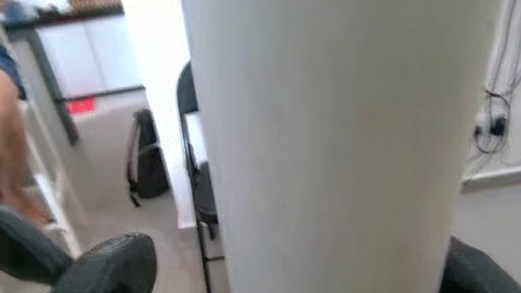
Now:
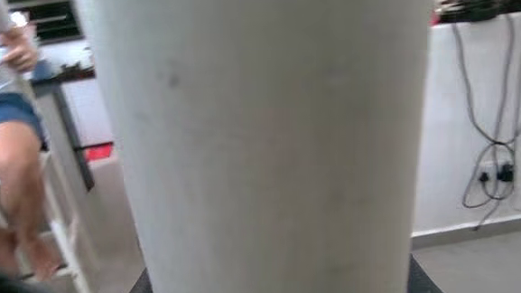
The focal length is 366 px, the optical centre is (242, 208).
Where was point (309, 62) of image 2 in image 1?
out of view
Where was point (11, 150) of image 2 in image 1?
out of view
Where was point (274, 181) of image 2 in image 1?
out of view
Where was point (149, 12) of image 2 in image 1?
out of view
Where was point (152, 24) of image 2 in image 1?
out of view
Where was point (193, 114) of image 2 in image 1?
out of view
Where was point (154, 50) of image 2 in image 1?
out of view
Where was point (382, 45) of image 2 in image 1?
out of view
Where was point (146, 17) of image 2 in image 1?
out of view
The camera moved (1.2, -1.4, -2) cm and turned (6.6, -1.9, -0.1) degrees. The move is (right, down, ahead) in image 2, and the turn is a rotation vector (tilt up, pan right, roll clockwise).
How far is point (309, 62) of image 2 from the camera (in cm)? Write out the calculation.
Match in image 1: out of view, so can't triangulate
Depth: about 4.9 cm
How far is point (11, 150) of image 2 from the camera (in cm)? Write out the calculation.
Match in image 1: out of view, so can't triangulate
Depth: about 93.8 cm
